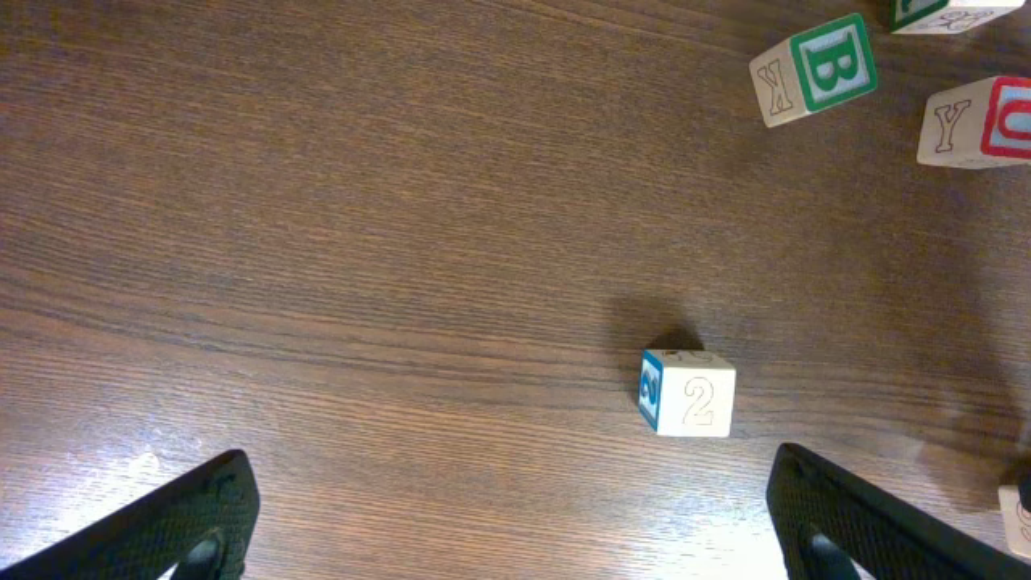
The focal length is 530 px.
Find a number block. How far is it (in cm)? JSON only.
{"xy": [691, 395], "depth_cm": 21.1}
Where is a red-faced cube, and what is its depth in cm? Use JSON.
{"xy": [980, 123], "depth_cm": 20.5}
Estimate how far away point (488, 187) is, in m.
0.23
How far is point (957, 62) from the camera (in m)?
0.23
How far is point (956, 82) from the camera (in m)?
0.23
